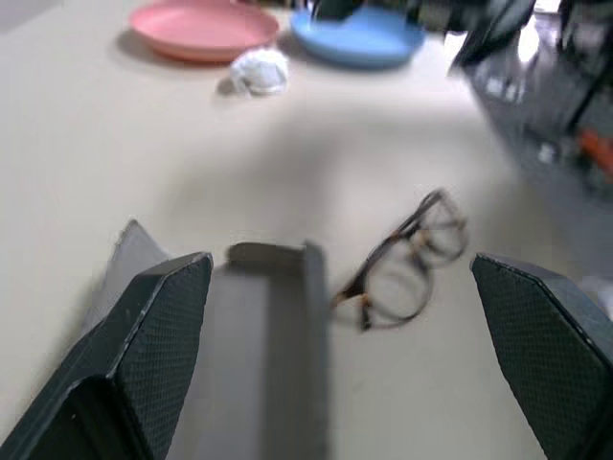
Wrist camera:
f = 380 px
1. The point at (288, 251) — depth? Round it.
22 cm.
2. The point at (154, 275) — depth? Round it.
8 cm.
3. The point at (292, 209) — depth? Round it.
28 cm.
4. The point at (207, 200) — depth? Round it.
28 cm.
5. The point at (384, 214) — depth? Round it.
28 cm.
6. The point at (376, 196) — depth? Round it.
30 cm.
